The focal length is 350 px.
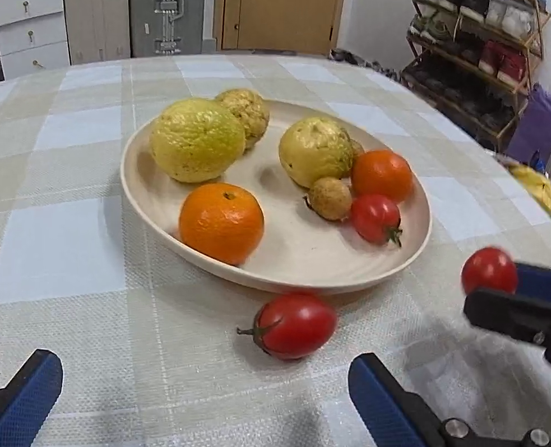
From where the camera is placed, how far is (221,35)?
2.994m

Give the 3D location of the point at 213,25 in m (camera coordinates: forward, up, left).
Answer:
(2.908, 1.930, 0.497)

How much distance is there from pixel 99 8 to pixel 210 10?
4.886ft

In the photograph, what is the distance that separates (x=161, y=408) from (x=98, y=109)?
0.369 m

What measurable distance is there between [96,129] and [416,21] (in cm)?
246.0

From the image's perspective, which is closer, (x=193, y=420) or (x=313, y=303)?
(x=193, y=420)

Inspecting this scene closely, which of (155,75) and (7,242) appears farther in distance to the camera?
(155,75)

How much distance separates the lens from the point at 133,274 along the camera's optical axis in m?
0.204

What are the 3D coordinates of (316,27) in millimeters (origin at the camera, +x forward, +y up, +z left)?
(3293, 2107, -542)

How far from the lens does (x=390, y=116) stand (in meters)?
0.515

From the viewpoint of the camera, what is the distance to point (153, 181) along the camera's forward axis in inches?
10.45

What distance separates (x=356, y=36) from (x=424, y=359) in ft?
12.352

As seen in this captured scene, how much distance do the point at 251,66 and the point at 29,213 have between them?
1.574 feet

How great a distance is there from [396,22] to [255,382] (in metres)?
3.308

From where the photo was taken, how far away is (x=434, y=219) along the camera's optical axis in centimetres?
32.2

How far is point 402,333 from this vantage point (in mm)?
211

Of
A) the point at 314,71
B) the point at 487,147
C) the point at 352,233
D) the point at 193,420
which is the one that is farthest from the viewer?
the point at 487,147

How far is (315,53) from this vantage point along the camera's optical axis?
3488 millimetres

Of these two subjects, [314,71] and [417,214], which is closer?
[417,214]

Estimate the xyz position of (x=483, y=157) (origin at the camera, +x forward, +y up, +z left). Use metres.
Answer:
(0.500, 0.116, -0.358)

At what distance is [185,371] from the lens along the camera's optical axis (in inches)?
6.50

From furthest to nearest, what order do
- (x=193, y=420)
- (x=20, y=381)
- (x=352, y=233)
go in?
1. (x=352, y=233)
2. (x=193, y=420)
3. (x=20, y=381)

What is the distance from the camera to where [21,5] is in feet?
4.239
